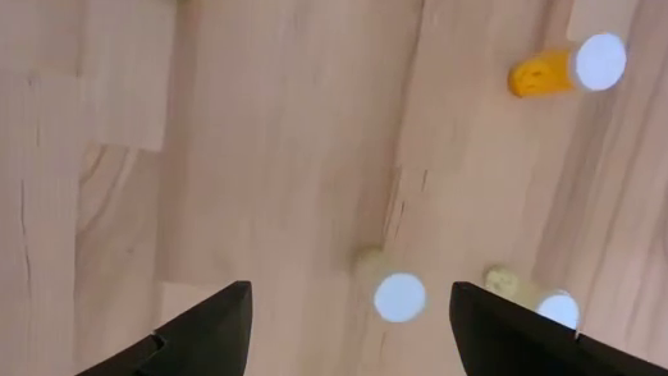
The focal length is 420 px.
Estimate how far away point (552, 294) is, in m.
0.223
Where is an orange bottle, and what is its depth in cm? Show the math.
Position in the image: (566, 68)
Endpoints: (512, 90), (625, 54)
Span in the image = sqrt((625 - 512)^2 + (90 - 54)^2) = 119 px
True span ≈ 6.3 cm
Distance = focal length * true span / span in the image = 420 * 6.3 / 119 = 22.2 cm
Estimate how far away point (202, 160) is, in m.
0.238
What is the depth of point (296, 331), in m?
0.266
